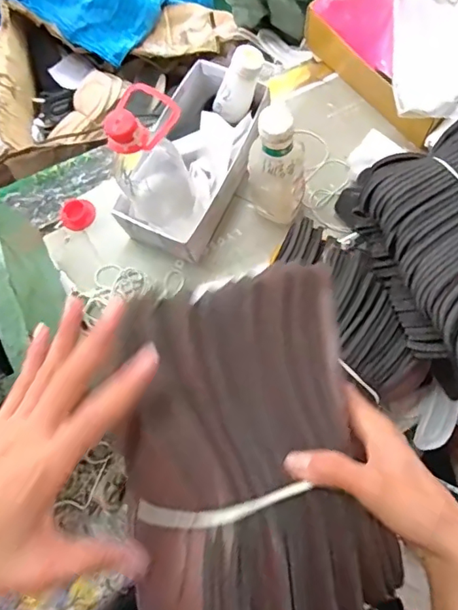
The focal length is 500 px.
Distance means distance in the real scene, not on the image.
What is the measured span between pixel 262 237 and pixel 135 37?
2.630 feet

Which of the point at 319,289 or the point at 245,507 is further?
the point at 319,289

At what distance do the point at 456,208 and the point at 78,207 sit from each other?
0.548 metres

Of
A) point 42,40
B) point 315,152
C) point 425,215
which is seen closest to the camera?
point 425,215

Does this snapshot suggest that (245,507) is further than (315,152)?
No

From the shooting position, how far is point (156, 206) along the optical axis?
690 millimetres

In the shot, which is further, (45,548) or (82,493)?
(82,493)

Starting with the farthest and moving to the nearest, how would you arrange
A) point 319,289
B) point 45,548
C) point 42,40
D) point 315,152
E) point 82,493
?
point 42,40 → point 315,152 → point 82,493 → point 319,289 → point 45,548

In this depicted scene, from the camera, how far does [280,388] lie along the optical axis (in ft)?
1.150

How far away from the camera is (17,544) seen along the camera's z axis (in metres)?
0.282

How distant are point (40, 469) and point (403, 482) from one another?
0.679 feet

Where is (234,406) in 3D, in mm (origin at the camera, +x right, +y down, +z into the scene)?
(5, 65, 337)

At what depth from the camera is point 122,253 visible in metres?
0.787

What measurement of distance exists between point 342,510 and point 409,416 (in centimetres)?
38.9

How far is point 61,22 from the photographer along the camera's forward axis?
120.5cm

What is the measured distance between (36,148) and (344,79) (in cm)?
62.6

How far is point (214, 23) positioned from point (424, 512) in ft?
4.279

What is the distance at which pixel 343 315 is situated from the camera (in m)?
0.560

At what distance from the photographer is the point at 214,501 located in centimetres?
29.4

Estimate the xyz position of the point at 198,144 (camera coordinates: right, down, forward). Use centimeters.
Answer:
(-4.2, -23.6, 72.3)

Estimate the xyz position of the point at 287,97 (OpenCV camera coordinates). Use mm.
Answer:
(101, -356, 827)

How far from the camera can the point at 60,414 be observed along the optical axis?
0.300 meters

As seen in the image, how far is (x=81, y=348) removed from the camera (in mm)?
306
